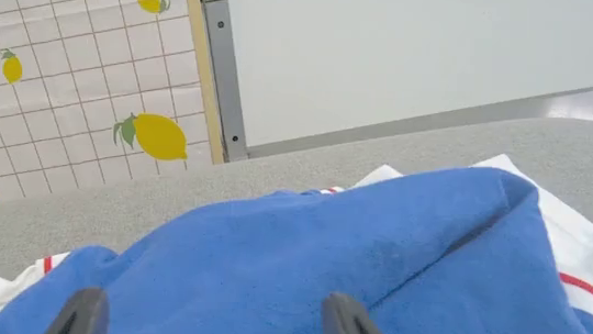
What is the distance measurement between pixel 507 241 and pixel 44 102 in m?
0.790

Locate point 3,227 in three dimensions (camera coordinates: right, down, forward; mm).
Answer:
(-210, 41, 361)

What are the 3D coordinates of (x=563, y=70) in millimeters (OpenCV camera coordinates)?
(528, -184, 1238)

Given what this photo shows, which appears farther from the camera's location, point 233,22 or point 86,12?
point 233,22

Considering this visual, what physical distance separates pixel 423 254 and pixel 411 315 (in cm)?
2.4

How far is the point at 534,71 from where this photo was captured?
1221 millimetres

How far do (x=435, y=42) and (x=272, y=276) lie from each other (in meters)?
1.023

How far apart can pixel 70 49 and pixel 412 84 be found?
2.188ft

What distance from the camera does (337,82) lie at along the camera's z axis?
1133 mm

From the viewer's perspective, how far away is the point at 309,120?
115.2cm

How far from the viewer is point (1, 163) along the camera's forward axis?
862 millimetres

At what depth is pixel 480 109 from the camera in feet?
4.012

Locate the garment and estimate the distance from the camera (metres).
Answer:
(368, 246), 0.207 metres

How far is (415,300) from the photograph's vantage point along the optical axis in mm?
217

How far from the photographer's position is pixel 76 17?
2.630ft

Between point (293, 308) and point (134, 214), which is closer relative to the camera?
point (293, 308)

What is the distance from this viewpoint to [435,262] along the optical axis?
0.224 m
